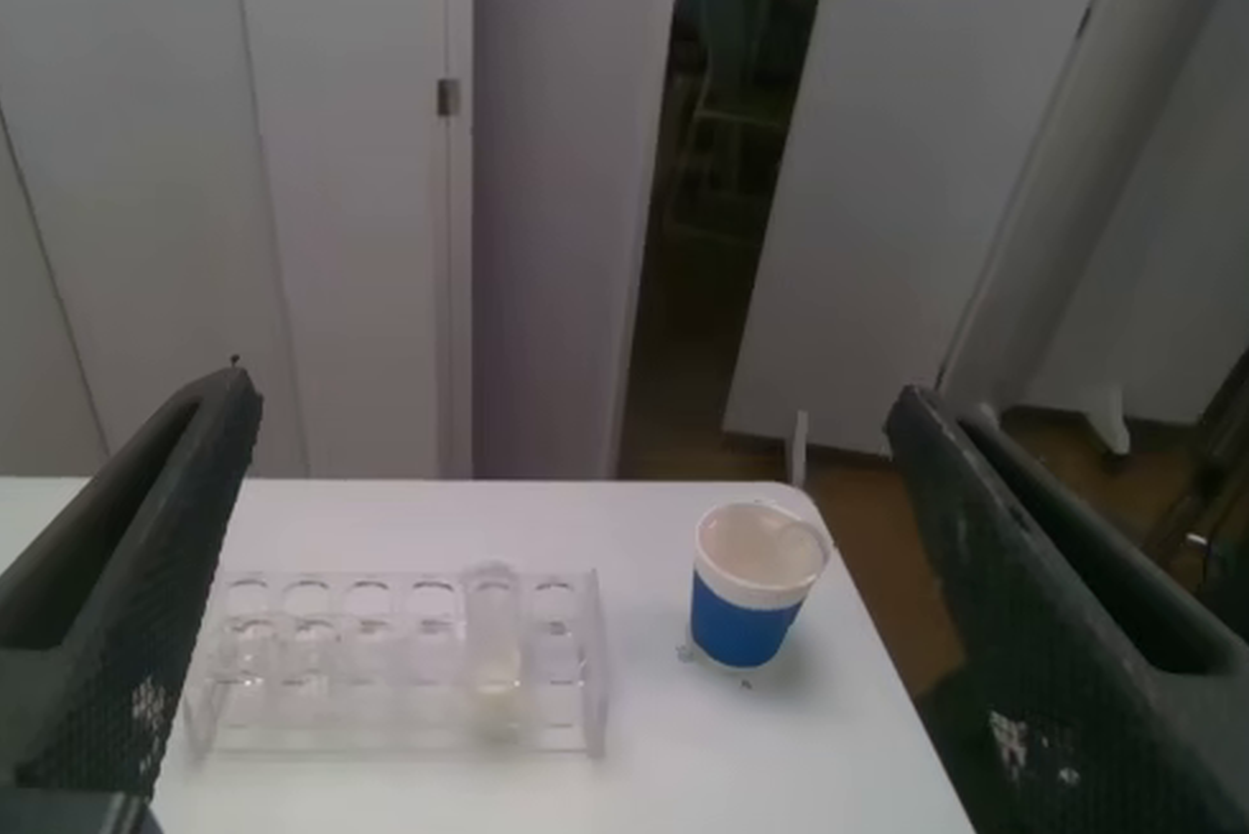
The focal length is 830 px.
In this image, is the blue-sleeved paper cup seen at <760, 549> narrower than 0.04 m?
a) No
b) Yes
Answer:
a) No
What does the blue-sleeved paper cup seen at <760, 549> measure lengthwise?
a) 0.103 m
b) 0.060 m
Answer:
a) 0.103 m
